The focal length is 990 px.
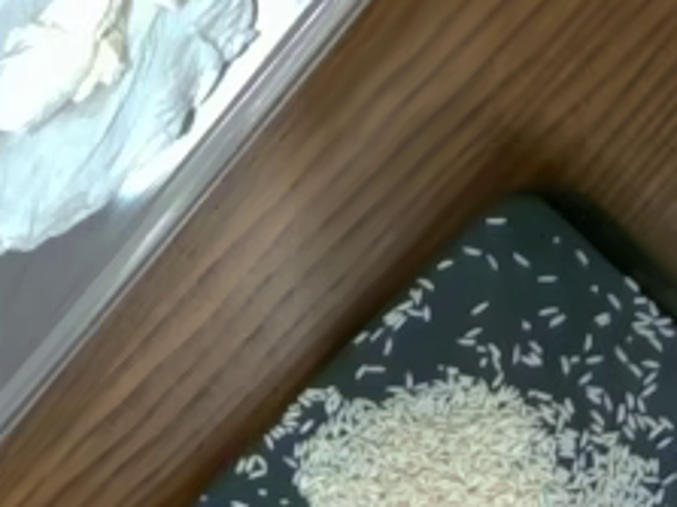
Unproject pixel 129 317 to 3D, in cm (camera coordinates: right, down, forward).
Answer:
(-7.8, 2.3, 36.1)

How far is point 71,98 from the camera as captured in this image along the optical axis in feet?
1.053

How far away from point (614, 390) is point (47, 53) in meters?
0.227

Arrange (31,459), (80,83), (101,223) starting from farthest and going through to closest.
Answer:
(31,459) > (101,223) > (80,83)

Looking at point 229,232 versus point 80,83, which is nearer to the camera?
point 80,83

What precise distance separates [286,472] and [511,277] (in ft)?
0.357

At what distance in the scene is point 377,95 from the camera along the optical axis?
13.43 inches

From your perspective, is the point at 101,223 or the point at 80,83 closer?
the point at 80,83

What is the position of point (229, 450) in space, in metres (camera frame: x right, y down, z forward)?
(-0.041, 0.073, 0.371)

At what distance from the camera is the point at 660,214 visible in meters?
0.346

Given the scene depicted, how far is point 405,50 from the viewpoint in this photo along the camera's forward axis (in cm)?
33.8

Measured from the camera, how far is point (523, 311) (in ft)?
1.152

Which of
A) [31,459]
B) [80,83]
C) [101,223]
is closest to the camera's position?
[80,83]

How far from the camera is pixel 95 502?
1.236 feet

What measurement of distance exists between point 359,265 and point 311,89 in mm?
65

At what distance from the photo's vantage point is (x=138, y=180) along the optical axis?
342 millimetres

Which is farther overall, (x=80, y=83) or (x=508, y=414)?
(x=508, y=414)

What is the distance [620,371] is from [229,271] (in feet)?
0.469

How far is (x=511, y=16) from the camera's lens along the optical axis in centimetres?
33.4

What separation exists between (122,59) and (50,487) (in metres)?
0.168

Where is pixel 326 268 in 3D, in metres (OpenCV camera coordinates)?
(-0.005, 0.005, 0.355)

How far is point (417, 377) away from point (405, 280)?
0.035m

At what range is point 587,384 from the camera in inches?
14.01
